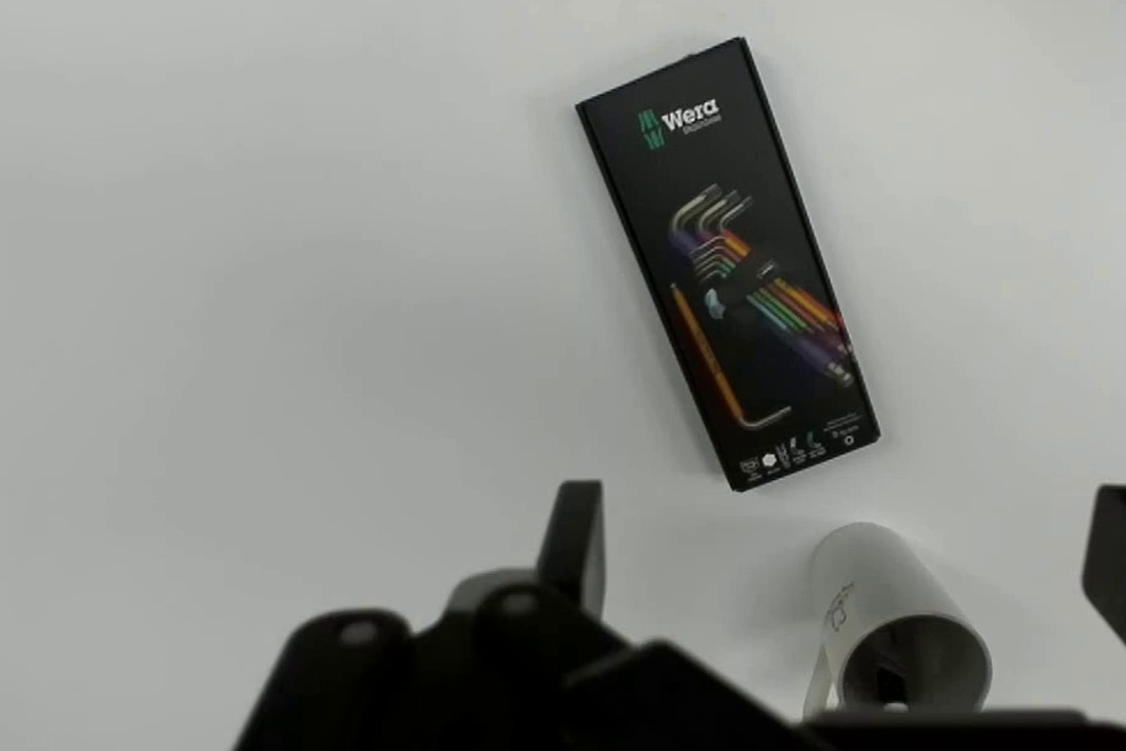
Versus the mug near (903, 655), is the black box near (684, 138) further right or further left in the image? left
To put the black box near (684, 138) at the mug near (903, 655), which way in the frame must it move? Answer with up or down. down
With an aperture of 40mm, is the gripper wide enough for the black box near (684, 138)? no
